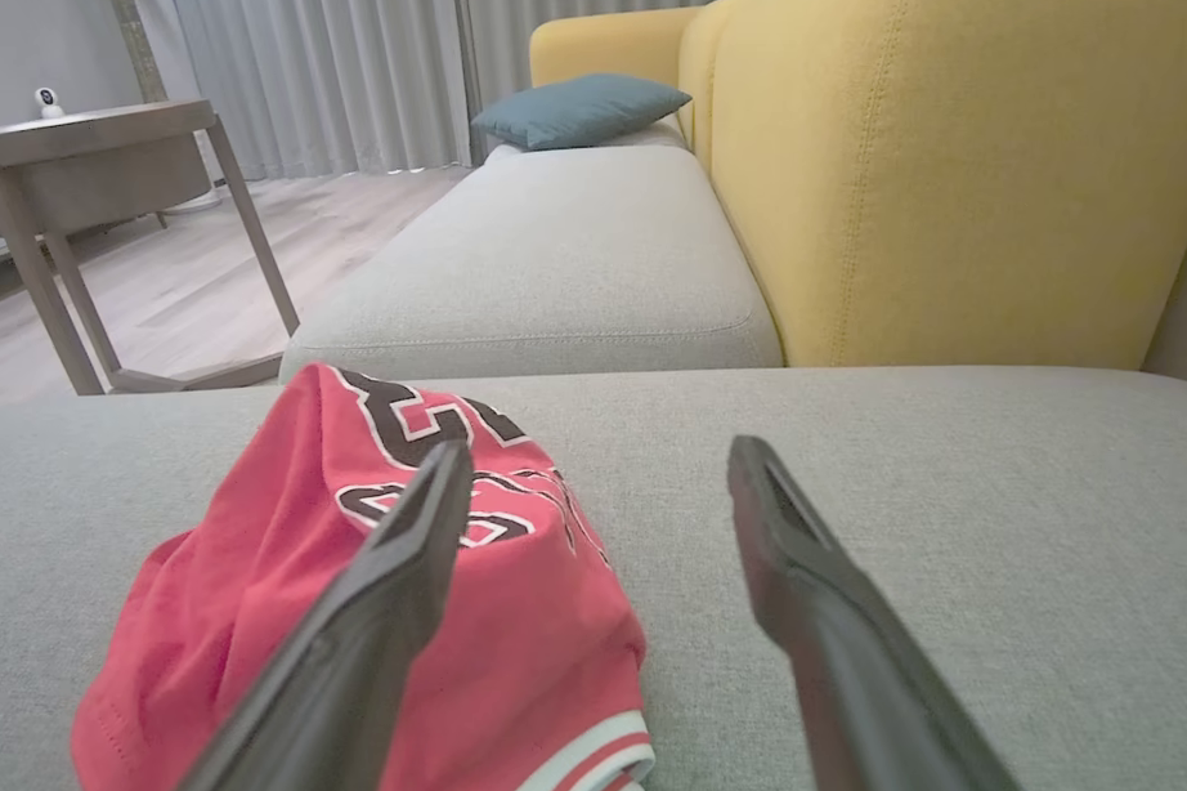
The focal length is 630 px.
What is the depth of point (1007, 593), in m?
0.269
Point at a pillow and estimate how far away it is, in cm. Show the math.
Position in the image: (569, 114)
Opposite edges: (492, 133), (675, 89)
Size in pixels = sqrt((675 - 492)^2 + (133 - 89)^2) = 188 px
Actual size: about 51.1 cm
Distance = focal length * actual size / size in pixels = 630 * 51.1 / 188 = 171.2 cm
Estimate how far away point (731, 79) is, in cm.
115.7
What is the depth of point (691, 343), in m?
0.650
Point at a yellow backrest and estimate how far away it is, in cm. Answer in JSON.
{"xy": [964, 90], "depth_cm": 46.4}
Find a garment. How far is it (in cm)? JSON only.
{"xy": [518, 745], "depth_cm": 18.6}
